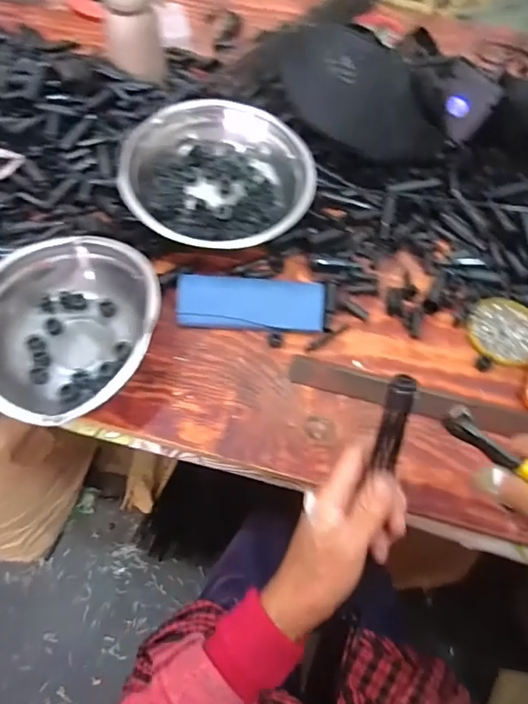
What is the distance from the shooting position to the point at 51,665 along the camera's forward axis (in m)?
1.050

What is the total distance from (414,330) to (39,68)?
2.087 ft

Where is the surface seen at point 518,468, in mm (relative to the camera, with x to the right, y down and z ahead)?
(179, 82, 366)

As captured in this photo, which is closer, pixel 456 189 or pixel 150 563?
pixel 456 189

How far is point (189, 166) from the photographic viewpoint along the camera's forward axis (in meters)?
0.672

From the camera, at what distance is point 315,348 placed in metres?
0.582

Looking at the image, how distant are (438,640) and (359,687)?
598 millimetres

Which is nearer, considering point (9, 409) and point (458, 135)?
point (9, 409)

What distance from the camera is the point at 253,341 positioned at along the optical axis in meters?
0.593

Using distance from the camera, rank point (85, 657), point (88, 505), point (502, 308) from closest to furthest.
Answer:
1. point (502, 308)
2. point (85, 657)
3. point (88, 505)

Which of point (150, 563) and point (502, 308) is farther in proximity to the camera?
point (150, 563)

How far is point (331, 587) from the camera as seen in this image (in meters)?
0.369

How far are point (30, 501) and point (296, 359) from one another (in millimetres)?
732

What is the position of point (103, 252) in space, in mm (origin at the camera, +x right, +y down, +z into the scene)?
(-182, -112, 591)

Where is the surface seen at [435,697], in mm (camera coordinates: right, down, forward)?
(184, 372, 561)

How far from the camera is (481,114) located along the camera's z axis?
0.686 meters

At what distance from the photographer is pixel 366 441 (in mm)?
407

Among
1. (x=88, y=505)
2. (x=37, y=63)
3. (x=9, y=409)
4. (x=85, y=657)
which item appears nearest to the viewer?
(x=9, y=409)

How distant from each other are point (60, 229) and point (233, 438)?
1.143 ft

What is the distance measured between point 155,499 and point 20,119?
821 mm

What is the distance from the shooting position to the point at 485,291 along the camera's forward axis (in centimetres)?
63.1

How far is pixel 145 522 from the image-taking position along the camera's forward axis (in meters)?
1.191

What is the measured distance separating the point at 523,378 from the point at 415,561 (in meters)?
0.680
